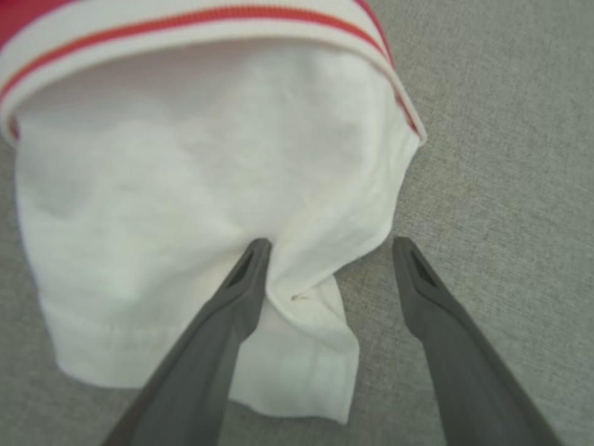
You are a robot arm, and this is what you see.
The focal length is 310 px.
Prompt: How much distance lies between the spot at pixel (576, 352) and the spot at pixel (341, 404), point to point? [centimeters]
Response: about 9.3 cm

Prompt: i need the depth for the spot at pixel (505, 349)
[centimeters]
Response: about 10.3 cm

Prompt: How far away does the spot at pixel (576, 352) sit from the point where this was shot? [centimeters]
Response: about 10.5 cm

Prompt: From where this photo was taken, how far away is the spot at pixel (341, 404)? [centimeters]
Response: about 9.2 cm

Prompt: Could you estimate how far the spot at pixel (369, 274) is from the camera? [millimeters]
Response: about 104 mm

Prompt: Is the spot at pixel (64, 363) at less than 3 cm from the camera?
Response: no

